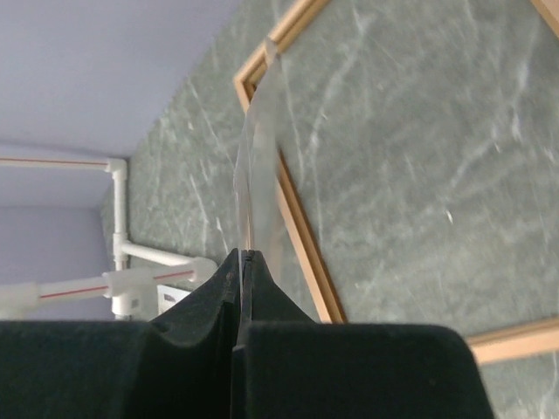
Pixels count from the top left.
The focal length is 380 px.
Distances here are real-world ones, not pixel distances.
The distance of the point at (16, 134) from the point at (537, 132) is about 31.7 inches.
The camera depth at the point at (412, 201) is 15.2 inches.
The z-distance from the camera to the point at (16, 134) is 27.1 inches.
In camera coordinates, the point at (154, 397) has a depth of 1.5 inches.
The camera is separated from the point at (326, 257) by 18.3 inches.
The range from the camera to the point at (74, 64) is 22.8 inches.
